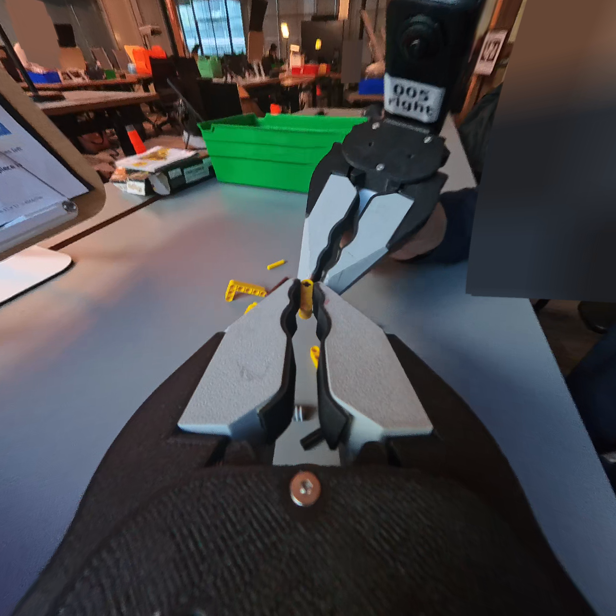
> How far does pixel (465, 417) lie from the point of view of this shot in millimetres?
Roughly 67 mm.
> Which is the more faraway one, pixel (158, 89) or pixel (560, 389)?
Pixel (158, 89).
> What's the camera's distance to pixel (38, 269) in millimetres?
Roughly 312 mm.
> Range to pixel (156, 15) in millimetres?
Roughly 4865 mm.
